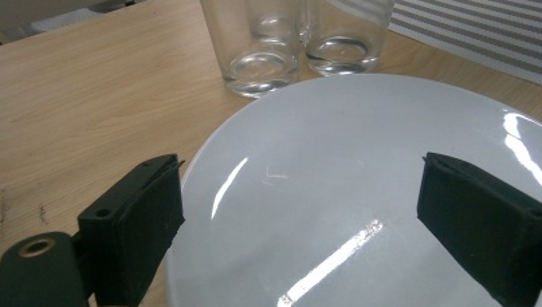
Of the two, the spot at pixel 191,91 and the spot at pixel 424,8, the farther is the spot at pixel 424,8.
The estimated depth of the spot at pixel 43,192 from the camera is 0.183 m.
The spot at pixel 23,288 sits 0.048 m from the camera.
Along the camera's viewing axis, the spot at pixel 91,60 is 0.297 m out.
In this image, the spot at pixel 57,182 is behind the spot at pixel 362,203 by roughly 0.034 m.
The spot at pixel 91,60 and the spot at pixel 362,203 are 0.300 m apart.
